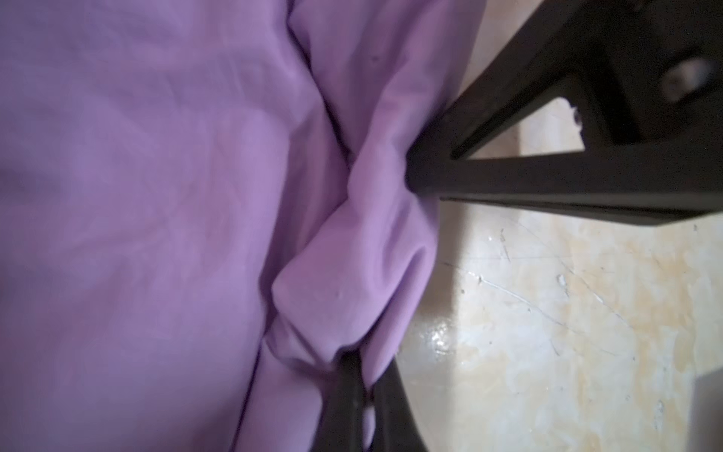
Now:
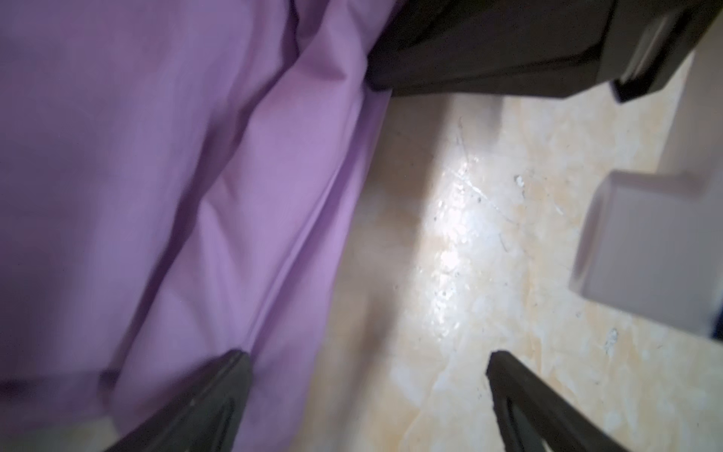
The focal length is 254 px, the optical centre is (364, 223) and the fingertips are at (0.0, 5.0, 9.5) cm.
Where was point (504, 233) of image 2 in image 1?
[554, 337]
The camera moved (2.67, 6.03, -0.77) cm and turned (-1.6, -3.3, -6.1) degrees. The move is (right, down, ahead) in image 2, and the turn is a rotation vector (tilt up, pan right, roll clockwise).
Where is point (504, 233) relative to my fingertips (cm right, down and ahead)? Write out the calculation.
Same point in image 1: (554, 337)
Lens distortion: small
With the camera's turn undone = (554, 337) rotated by (1.6, 3.3, 6.1) degrees = (561, 354)
Disparity in y = 354 - 233 = 121 px
Pixels from centre = 354 - 223 = 131 px
Depth = (focal length * move down - pixels from centre * move ahead) / disparity = (254 * 6.03 - 131 * (-0.77)) / 121 = (1531.62 - (-100.87)) / 121 = 1632.49 / 121 = 13.5 cm
Right of the camera = (x - centre x) * depth / focal length = (504 - 364) * 13.5 / 254 = 7.4 cm
Down from the camera = (y - centre y) * depth / focal length = (233 - 223) * 13.5 / 254 = 0.5 cm
Offset = (right, down, depth) - fingertips = (7.4, 0.5, 13.5) - (0.0, 5.0, 9.5) = (7.4, -4.5, 4.0) cm
Would closing now pinch that exact spot? no
